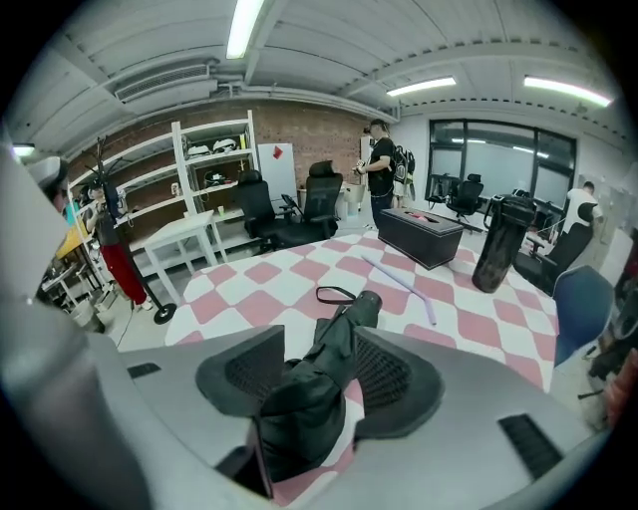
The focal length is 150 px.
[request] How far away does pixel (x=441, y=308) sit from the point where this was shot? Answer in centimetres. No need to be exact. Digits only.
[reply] 21
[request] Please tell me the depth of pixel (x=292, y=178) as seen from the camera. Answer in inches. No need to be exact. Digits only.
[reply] 88
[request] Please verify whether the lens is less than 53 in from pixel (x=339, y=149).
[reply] nope
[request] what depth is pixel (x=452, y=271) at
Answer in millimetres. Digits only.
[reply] 290
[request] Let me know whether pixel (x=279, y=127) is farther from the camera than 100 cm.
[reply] yep
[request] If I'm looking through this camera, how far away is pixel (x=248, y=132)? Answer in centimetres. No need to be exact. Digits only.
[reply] 177
